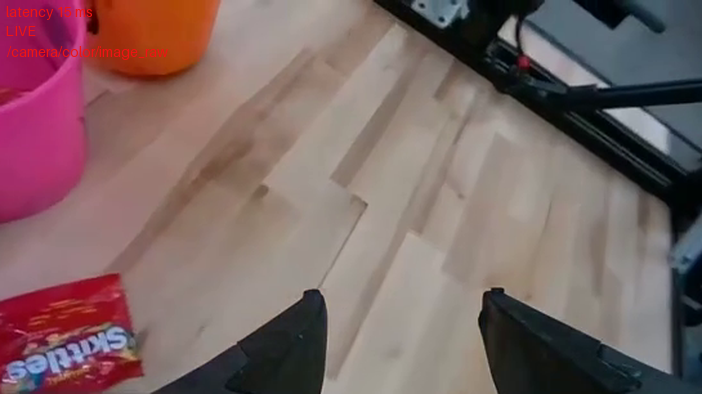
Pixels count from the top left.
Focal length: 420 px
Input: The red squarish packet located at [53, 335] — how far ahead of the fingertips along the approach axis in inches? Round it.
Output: 4 inches
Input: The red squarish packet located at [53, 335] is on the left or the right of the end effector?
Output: left
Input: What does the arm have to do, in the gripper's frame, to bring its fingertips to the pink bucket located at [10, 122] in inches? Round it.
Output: left: 7 inches; up: 2 inches; forward: 4 inches
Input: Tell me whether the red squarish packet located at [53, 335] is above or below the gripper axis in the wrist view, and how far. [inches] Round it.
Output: down: 3 inches
